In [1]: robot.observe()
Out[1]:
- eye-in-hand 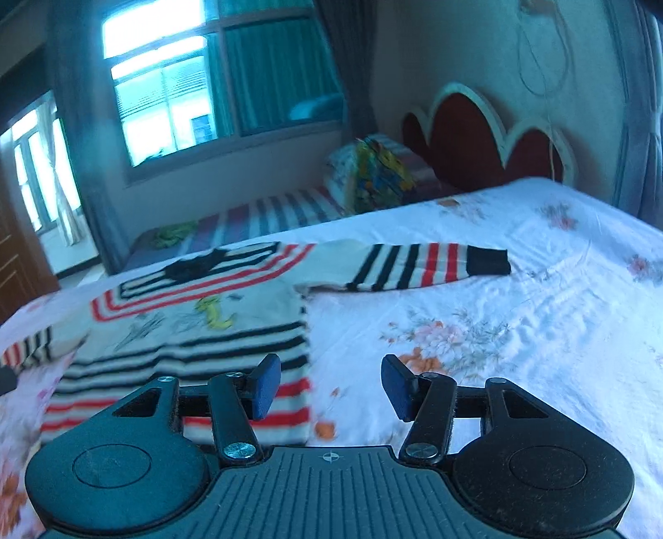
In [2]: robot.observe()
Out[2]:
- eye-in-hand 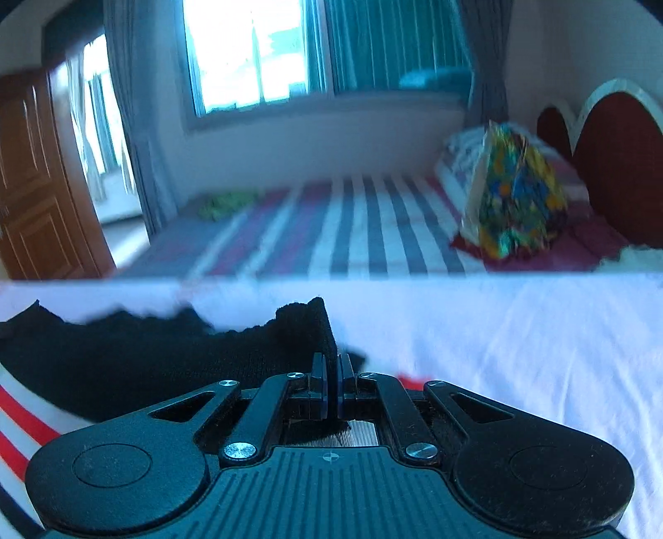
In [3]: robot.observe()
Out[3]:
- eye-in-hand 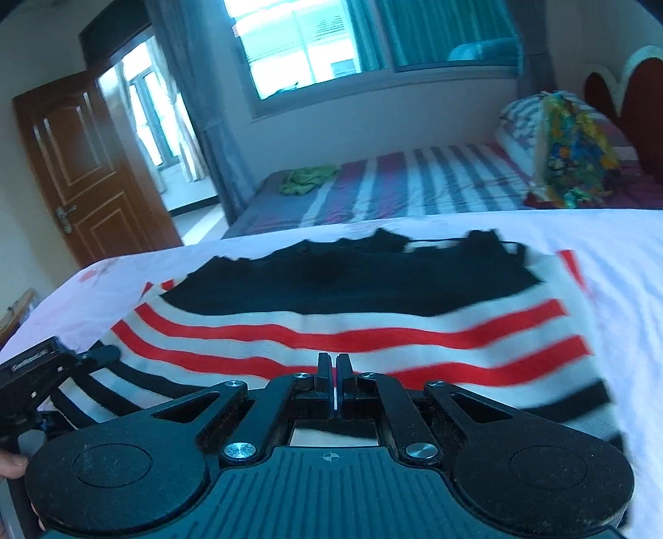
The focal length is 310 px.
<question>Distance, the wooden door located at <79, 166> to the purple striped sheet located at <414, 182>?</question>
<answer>From the wooden door located at <79, 166> to the purple striped sheet located at <414, 182> it is 81.1 inches.</answer>
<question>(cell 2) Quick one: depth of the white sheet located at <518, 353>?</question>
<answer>Looking through the camera, the white sheet located at <518, 353> is about 7.3 inches away.</answer>
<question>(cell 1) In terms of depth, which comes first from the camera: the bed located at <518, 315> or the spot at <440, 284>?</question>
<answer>Of the bed located at <518, 315> and the spot at <440, 284>, the lower depth value goes to the bed located at <518, 315>.</answer>
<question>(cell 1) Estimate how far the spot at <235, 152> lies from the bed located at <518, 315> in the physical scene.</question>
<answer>The bed located at <518, 315> and the spot at <235, 152> are 74.6 inches apart.</answer>
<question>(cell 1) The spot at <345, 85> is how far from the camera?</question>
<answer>Measured from the camera, the spot at <345, 85> is 67.7 inches away.</answer>
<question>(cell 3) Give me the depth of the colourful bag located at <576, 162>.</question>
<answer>The z-distance from the camera to the colourful bag located at <576, 162> is 31.8 inches.</answer>
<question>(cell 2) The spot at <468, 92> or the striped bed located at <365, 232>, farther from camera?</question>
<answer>In terms of distance to the camera, between the spot at <468, 92> and the striped bed located at <365, 232> the larger belongs to the spot at <468, 92>.</answer>
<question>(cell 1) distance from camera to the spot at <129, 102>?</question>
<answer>The camera sees the spot at <129, 102> at a depth of 58.4 inches.</answer>
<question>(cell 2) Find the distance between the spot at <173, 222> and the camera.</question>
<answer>Measured from the camera, the spot at <173, 222> is 49.8 inches away.</answer>
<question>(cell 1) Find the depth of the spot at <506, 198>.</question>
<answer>The z-distance from the camera to the spot at <506, 198> is 27.4 inches.</answer>
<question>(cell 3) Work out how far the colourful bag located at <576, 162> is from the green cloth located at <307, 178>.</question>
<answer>The straight-line distance between the colourful bag located at <576, 162> and the green cloth located at <307, 178> is 47.2 inches.</answer>
